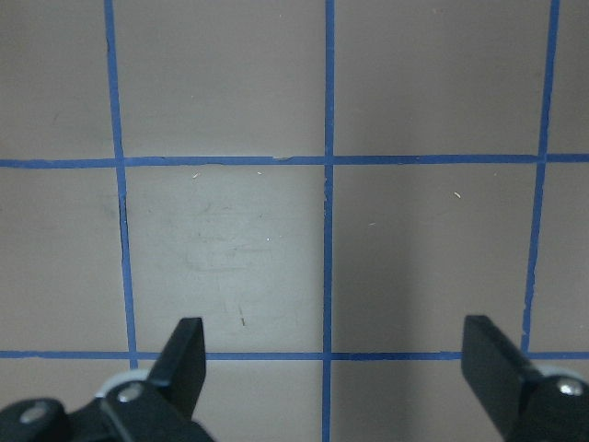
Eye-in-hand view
Estimate depth: the surface at <318, 108>. Report lengths in cm. Answer: approximately 48.0 centimeters
30 centimeters — is the surface at <276, 89> closer than that to the camera? Answer: nope
i need the depth for the surface at <457, 376>
Report lengths in cm. Answer: approximately 53.2 centimeters
what depth is the surface at <302, 148> at
Report lengths in cm. Answer: approximately 48.8 centimeters
